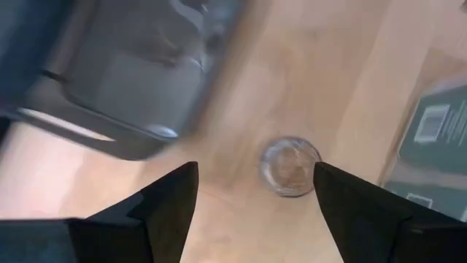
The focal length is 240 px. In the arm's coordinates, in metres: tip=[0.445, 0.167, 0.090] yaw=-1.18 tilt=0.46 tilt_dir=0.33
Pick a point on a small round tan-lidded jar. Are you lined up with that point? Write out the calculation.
Small round tan-lidded jar: pixel (289, 167)
Going straight down, the gripper lands at: (244, 168)
Error right in the image ≈ 0.038 m
Error up in the image ≈ 0.001 m
Image right, in the arm's axes = (cos(yaw), sin(yaw)) = (cos(-1.18), sin(-1.18)) = (0.381, -0.925)
Image up, in the arm's axes = (-sin(yaw), cos(yaw)) = (0.925, 0.381)
Move = error right * image right + error up * image up = 0.038 * (0.381, -0.925) + 0.001 * (0.925, 0.381) = (0.015, -0.035) m
New position = tip + move = (0.445, 0.167) + (0.015, -0.035) = (0.460, 0.132) m
Length of the move = sqrt(0.015^2 + (-0.035)^2) = 0.038 m
Lined up (within 0.02 m)? 0.038 >= 0.02, so no
